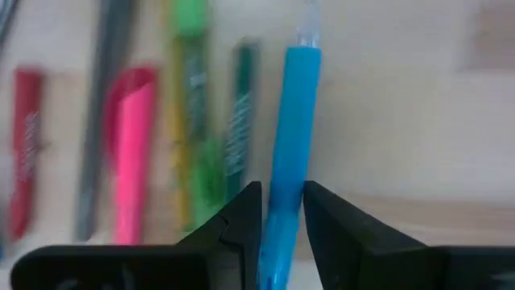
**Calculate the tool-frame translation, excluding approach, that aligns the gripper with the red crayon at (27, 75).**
Left 0.108m; up 0.045m.

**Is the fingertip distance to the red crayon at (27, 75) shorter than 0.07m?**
No.

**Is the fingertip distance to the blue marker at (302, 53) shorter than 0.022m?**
No.

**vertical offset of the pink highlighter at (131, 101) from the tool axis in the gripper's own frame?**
Up 0.037m.

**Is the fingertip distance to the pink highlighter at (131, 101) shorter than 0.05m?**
No.

